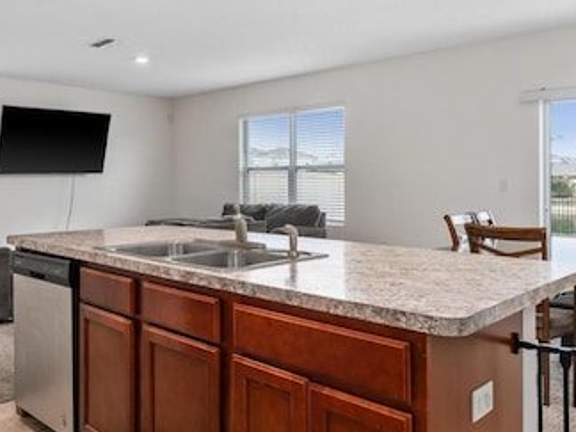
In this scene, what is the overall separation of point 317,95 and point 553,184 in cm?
277

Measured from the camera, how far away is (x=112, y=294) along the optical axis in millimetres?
2190

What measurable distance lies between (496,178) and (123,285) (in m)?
4.39

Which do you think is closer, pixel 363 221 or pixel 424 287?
pixel 424 287

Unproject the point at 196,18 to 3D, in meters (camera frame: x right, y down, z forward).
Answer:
(-0.75, -1.61, 4.43)

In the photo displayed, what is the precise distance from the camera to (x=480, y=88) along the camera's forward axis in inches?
223

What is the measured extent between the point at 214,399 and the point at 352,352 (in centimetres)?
58

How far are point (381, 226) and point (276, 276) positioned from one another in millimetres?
4865

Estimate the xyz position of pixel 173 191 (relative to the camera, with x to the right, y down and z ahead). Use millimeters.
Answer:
(-1872, -407, 8943)

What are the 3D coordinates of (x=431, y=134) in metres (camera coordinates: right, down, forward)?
(1.45, -0.86, 6.05)

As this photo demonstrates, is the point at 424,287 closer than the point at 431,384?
No

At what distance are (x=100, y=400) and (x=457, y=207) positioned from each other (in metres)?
4.45

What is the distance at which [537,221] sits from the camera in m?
5.44

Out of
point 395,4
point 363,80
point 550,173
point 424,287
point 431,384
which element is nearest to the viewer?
point 431,384

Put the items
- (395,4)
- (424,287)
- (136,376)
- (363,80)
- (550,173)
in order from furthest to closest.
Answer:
(363,80)
(550,173)
(395,4)
(136,376)
(424,287)

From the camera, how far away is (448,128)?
5.93 meters

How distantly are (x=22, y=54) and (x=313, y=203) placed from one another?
3.90 metres

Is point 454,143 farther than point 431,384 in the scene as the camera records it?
Yes

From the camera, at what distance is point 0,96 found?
661cm

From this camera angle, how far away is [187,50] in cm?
551

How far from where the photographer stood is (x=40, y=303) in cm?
258

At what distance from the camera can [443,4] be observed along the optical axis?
4327 mm

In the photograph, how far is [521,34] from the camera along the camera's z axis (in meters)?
5.37
